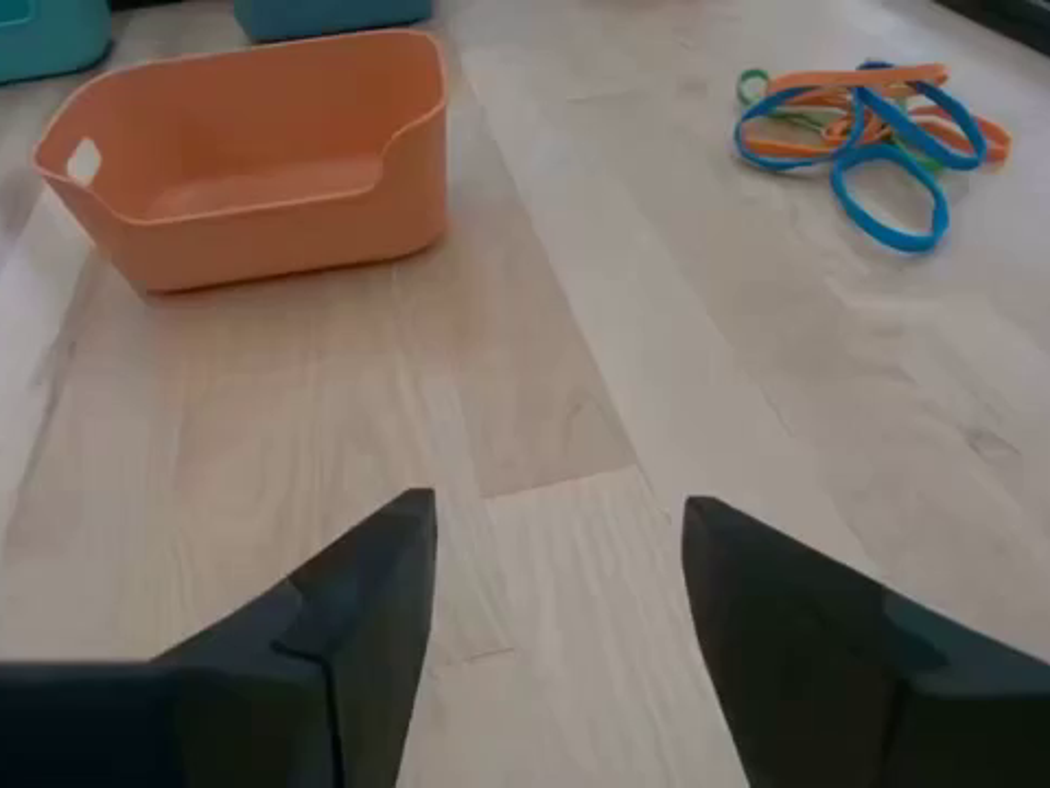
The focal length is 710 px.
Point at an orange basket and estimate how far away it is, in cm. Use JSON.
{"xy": [241, 165], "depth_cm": 33.9}
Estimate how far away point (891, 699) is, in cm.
6.0
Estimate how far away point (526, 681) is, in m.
0.167
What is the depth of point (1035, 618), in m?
0.167
